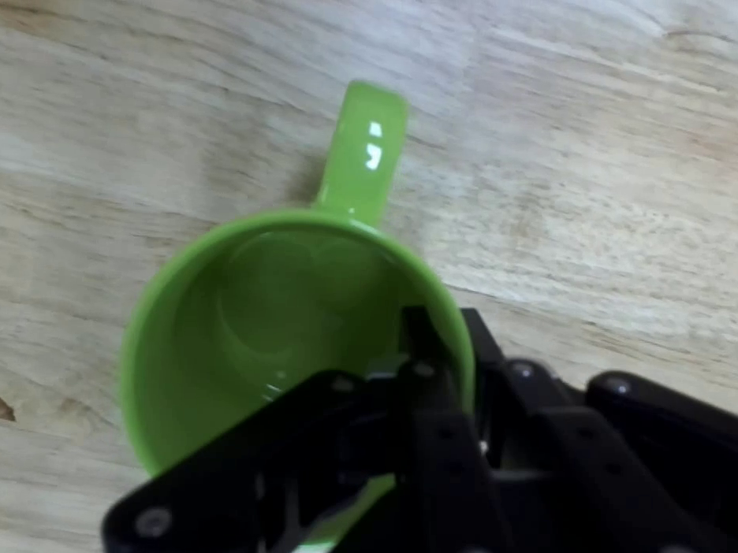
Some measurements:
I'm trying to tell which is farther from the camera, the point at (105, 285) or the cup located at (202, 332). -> The point at (105, 285)
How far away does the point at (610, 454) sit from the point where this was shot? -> 0.095 m
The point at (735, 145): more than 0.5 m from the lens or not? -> Nope
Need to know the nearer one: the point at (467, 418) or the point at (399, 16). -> The point at (467, 418)
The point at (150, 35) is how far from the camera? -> 0.213 m
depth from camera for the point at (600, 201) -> 0.240 m
